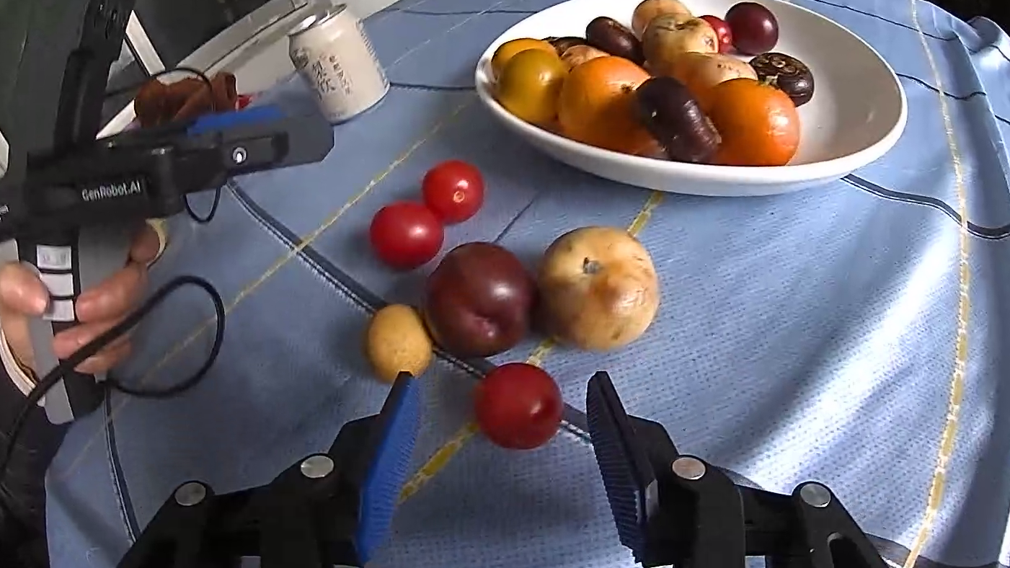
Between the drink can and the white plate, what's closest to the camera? the white plate
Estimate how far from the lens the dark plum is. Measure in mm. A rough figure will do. approx. 141 mm
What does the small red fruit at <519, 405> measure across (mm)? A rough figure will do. approx. 27 mm
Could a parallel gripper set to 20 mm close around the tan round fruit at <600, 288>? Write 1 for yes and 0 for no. 0
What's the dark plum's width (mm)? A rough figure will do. approx. 37 mm
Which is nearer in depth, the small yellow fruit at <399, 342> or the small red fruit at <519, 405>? the small red fruit
